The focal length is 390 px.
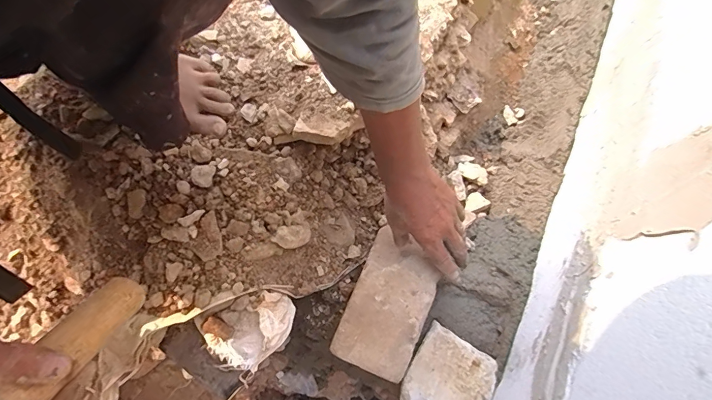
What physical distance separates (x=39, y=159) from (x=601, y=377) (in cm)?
67.3

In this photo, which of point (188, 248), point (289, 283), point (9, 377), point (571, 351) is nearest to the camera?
point (9, 377)

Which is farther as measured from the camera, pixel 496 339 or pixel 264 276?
pixel 496 339

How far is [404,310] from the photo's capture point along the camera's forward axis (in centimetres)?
50.2

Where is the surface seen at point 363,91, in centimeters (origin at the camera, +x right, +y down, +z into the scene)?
(0.6, -9.8, 36.0)

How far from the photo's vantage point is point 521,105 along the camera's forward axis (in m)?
0.745

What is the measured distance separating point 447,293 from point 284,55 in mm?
400

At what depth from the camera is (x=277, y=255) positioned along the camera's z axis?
516mm

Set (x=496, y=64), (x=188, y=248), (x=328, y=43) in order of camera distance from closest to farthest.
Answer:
1. (x=328, y=43)
2. (x=188, y=248)
3. (x=496, y=64)

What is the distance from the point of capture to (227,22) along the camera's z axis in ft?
1.771

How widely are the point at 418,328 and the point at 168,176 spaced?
1.189 ft

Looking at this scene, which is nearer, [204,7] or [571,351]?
[204,7]

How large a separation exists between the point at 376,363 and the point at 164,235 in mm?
301

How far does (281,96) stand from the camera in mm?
505

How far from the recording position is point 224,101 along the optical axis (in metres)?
0.513

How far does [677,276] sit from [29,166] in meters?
0.709

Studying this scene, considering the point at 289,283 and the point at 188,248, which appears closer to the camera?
the point at 188,248

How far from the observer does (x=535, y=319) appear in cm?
48.9

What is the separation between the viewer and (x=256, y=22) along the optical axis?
1.785 ft

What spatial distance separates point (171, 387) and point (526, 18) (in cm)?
98.6

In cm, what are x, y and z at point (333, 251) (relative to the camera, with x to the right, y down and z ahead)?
(-3.2, 7.3, 55.7)

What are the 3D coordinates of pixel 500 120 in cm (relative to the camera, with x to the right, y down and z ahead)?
(26.3, -14.5, 72.4)

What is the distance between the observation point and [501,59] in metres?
0.782
